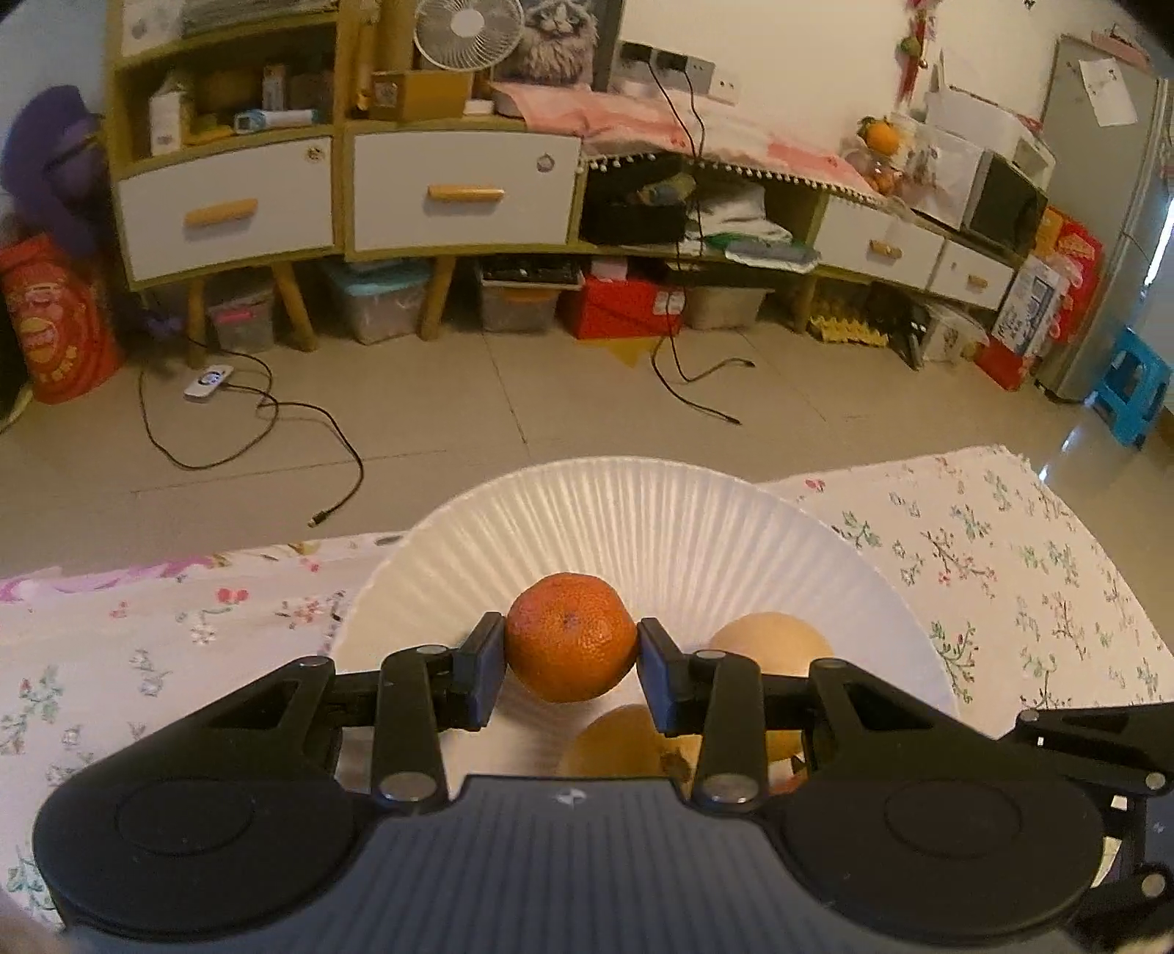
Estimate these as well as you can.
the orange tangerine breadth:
3.5 centimeters.
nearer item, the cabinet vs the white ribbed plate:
The white ribbed plate.
